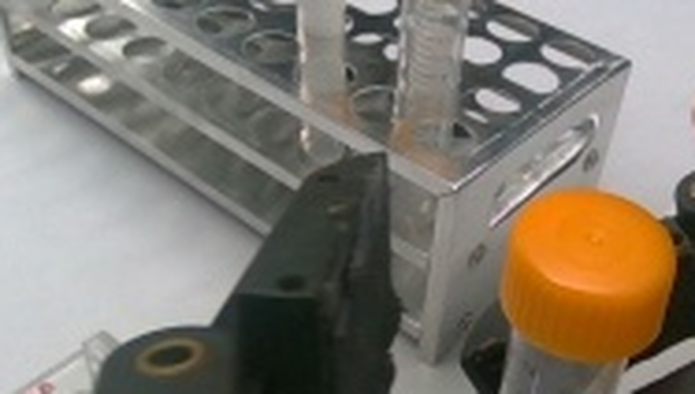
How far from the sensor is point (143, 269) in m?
0.294

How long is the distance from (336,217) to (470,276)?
163 millimetres

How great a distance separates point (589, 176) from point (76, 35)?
20.2 centimetres

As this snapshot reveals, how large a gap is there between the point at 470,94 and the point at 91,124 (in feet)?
0.593

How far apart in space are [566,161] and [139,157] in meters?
0.173

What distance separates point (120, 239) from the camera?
30.5cm

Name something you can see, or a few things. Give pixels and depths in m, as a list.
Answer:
- orange cap [592,269]: 0.091 m

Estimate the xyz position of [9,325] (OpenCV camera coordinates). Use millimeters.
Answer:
(-104, 41, 274)

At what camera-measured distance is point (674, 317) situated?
0.396 feet

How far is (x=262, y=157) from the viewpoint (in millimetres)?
274

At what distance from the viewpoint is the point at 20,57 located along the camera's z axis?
0.373 m

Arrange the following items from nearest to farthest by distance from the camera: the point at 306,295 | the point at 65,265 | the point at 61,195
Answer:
the point at 306,295 < the point at 65,265 < the point at 61,195

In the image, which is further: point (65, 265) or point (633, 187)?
point (633, 187)

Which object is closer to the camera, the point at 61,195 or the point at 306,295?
the point at 306,295

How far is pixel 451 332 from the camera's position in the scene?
10.03 inches

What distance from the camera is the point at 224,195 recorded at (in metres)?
0.303

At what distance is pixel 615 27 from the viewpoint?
1.454 feet

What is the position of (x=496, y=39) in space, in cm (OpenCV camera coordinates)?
(5.2, -5.4, 27.5)
